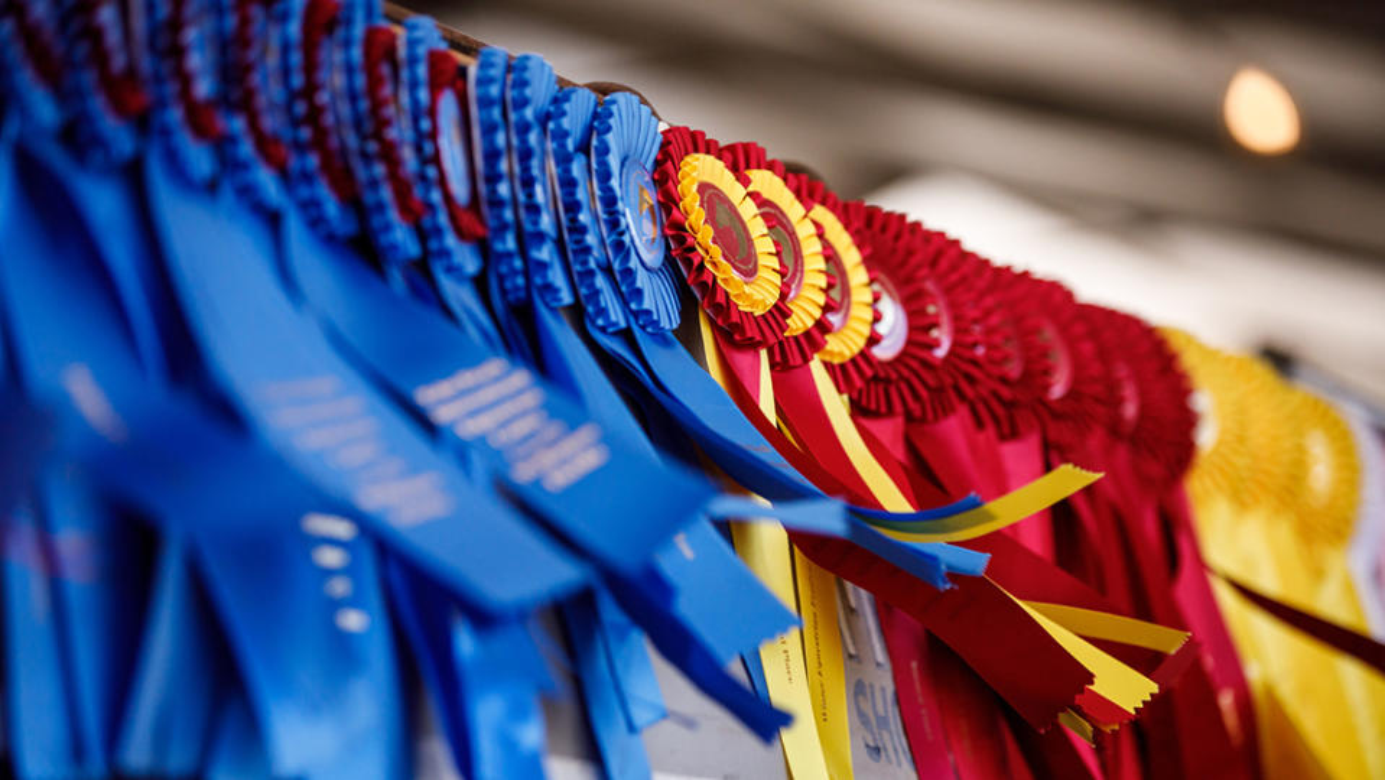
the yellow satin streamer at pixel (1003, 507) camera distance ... 0.768 metres
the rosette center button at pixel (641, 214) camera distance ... 0.777 metres
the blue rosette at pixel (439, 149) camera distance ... 0.703 metres
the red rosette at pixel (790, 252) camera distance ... 0.856 metres
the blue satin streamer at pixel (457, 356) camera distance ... 0.665 metres
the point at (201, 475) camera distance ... 0.562 metres
